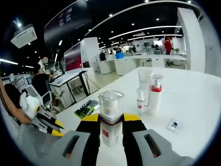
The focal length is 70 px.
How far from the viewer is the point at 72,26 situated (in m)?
0.402

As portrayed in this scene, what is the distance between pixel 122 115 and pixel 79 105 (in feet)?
1.333

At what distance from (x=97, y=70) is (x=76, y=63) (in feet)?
13.177

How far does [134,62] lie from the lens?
8.937ft

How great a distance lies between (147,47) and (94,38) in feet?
12.472

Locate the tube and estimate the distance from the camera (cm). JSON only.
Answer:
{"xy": [142, 90], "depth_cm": 24.3}

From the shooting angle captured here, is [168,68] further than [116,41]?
No

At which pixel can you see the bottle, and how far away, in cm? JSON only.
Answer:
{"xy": [110, 110], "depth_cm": 9.2}

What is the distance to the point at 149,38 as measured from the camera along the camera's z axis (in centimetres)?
412.2

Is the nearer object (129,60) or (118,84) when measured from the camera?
(118,84)

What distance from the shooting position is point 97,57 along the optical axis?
13.401 ft

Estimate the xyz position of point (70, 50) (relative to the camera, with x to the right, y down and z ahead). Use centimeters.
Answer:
(-39.2, -31.3, 59.3)

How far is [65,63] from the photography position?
0.699 meters

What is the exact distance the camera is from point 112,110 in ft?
0.302

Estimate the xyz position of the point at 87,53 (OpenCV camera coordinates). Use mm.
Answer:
(-1434, -1828, 4174)

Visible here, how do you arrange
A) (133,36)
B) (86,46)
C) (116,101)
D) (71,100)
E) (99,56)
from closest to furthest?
(116,101) < (71,100) < (99,56) < (86,46) < (133,36)

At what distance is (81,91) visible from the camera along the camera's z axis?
2217 mm

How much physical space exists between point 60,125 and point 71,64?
0.576 m

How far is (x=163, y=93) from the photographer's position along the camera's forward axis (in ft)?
1.143
